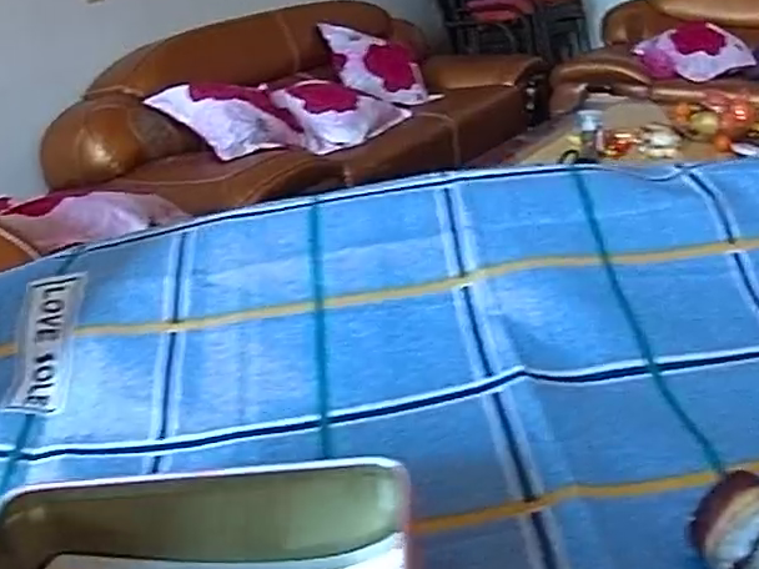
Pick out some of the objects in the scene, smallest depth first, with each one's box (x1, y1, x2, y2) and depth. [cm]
- pink floral pillow: [145, 82, 306, 160]; 213.1 cm
- brown leather sofa: [40, 0, 546, 215]; 216.7 cm
- pink floral pillow: [271, 79, 408, 153]; 243.5 cm
- pink floral pillow: [318, 24, 429, 105]; 292.5 cm
- pink floral pillow: [634, 21, 755, 82]; 294.9 cm

